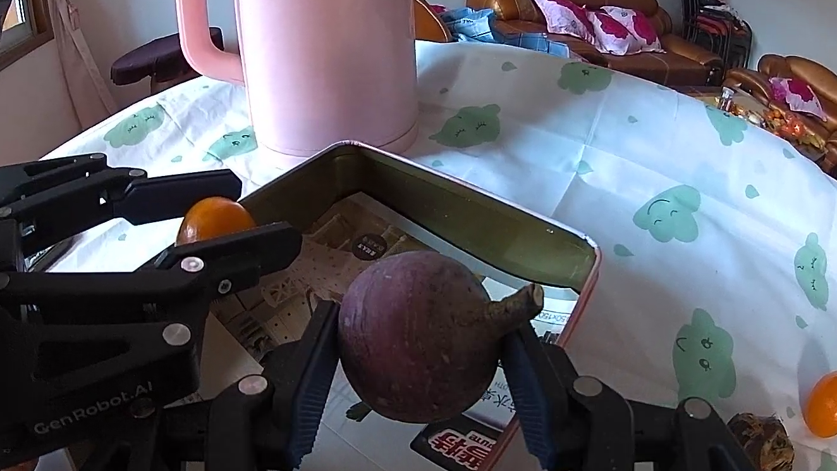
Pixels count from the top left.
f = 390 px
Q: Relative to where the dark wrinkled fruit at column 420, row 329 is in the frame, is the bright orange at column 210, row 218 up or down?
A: up
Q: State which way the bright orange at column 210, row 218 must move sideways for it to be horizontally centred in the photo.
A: right
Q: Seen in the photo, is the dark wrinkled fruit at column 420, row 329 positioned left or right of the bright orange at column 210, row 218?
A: right
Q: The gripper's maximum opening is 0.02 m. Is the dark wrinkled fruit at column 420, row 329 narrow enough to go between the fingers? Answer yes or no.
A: no
